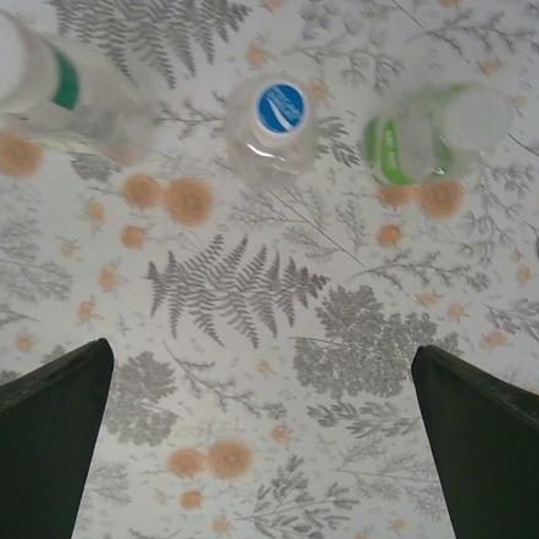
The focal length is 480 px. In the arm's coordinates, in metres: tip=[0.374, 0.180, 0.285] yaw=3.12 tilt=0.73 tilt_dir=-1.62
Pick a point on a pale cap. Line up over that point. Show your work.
Pale cap: at (478, 118)
Going straight down, the gripper lands at: (255, 270)
Error right in the picture ≈ 0.116 m
Error up in the picture ≈ 0.097 m
Picture right, in the arm's axes = (cos(yaw), sin(yaw)) = (cos(3.12), sin(3.12)) = (-1.000, 0.022)
Picture up, in the arm's axes = (-sin(yaw), cos(yaw)) = (-0.022, -1.000)
Move = error right · picture right + error up · picture up = 0.116 · (-1.000, 0.022) + 0.097 · (-0.022, -1.000) = (-0.118, -0.094) m
New position = tip + move = (0.374, 0.180) + (-0.118, -0.094) = (0.256, 0.086) m
Length of the move = √((-0.118)² + (-0.094)²) = 0.151 m
Lined up before the move (within 0.02 m)? 0.151 ≥ 0.02, so no
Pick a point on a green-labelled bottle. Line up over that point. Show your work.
Green-labelled bottle: at (411, 140)
Going straight down, the gripper lands at: (255, 270)
Error right in the picture ≈ 0.098 m
Error up in the picture ≈ 0.094 m
Picture right, in the arm's axes = (cos(yaw), sin(yaw)) = (cos(3.12), sin(3.12)) = (-1.000, 0.022)
Picture up, in the arm's axes = (-sin(yaw), cos(yaw)) = (-0.022, -1.000)
Move = error right · picture right + error up · picture up = 0.098 · (-1.000, 0.022) + 0.094 · (-0.022, -1.000) = (-0.100, -0.092) m
New position = tip + move = (0.374, 0.180) + (-0.100, -0.092) = (0.274, 0.088) m
Length of the move = √((-0.100)² + (-0.092)²) = 0.136 m
Lined up before the move (within 0.02 m)? 0.136 ≥ 0.02, so no
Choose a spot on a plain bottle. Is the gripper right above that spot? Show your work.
Plain bottle: at (271, 140)
Going straight down, the gripper lands at: (255, 270)
Error right in the picture ≈ 0.006 m
Error up in the picture ≈ 0.084 m
Picture right, in the arm's axes = (cos(yaw), sin(yaw)) = (cos(3.12), sin(3.12)) = (-1.000, 0.022)
Picture up, in the arm's axes = (-sin(yaw), cos(yaw)) = (-0.022, -1.000)
Move = error right · picture right + error up · picture up = 0.006 · (-1.000, 0.022) + 0.084 · (-0.022, -1.000) = (-0.008, -0.084) m
New position = tip + move = (0.374, 0.180) + (-0.008, -0.084) = (0.366, 0.096) m
Length of the move = √((-0.008)² + (-0.084)²) = 0.084 m
Lined up (within 0.02 m)? 0.084 ≥ 0.02, so no
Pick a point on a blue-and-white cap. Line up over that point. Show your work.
Blue-and-white cap: at (281, 109)
Going straight down, the gripper lands at: (255, 270)
Error right in the picture ≈ 0.011 m
Error up in the picture ≈ 0.099 m
Picture right, in the arm's axes = (cos(yaw), sin(yaw)) = (cos(3.12), sin(3.12)) = (-1.000, 0.022)
Picture up, in the arm's axes = (-sin(yaw), cos(yaw)) = (-0.022, -1.000)
Move = error right · picture right + error up · picture up = 0.011 · (-1.000, 0.022) + 0.099 · (-0.022, -1.000) = (-0.013, -0.099) m
New position = tip + move = (0.374, 0.180) + (-0.013, -0.099) = (0.361, 0.081) m
Length of the move = √((-0.013)² + (-0.099)²) = 0.100 m
Lined up before the move (within 0.02 m)? 0.100 ≥ 0.02, so no
